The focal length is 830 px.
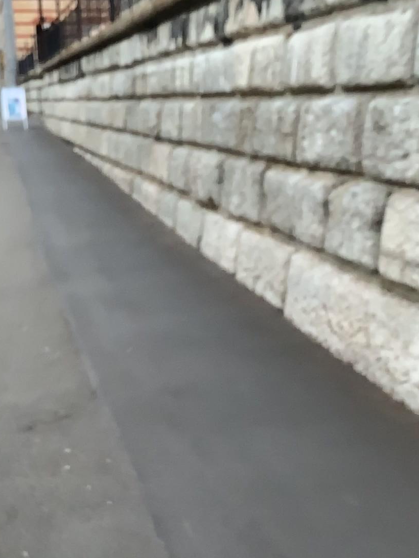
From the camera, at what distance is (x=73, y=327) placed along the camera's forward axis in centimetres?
488

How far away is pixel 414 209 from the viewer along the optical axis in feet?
12.7

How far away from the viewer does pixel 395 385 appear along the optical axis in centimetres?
390

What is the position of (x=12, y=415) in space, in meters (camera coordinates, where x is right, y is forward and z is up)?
(-0.88, 3.63, -0.61)

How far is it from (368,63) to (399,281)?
3.94 feet

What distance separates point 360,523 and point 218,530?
47cm

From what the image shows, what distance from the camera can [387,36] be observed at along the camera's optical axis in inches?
165

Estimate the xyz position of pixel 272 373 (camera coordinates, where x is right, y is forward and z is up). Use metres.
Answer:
(0.32, 4.16, -0.48)

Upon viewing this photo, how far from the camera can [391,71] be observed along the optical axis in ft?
13.5

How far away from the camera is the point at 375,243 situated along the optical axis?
13.9 feet

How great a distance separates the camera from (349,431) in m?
3.48

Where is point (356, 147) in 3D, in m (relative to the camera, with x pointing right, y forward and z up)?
(0.78, 4.47, 0.70)

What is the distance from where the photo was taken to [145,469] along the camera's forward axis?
3116 mm

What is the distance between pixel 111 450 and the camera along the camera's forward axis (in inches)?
129
